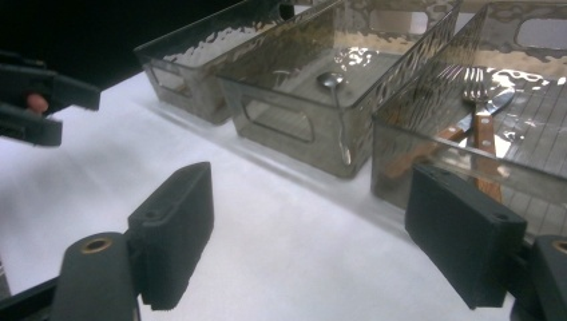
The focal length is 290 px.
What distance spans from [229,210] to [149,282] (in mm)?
192

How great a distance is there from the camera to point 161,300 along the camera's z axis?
0.068m

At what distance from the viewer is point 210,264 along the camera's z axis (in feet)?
0.722

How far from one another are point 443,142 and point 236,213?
169 millimetres

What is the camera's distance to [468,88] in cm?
33.3

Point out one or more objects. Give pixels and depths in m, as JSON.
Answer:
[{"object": "spoon", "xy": [330, 79], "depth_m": 0.383}]

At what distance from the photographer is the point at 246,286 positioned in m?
0.203

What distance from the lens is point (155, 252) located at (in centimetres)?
6.4

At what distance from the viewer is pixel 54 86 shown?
0.903 feet

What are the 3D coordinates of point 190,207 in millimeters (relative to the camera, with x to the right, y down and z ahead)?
(-25, 13, 78)

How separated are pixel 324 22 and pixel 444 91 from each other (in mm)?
196

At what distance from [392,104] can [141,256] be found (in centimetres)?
19.4

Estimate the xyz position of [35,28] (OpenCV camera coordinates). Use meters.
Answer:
(-0.429, -0.229, 0.501)

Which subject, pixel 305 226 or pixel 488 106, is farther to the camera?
pixel 488 106

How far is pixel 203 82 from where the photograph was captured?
320 millimetres

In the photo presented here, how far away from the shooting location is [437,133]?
0.930 feet

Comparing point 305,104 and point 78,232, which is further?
point 78,232

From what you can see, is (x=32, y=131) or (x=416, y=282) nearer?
(x=416, y=282)
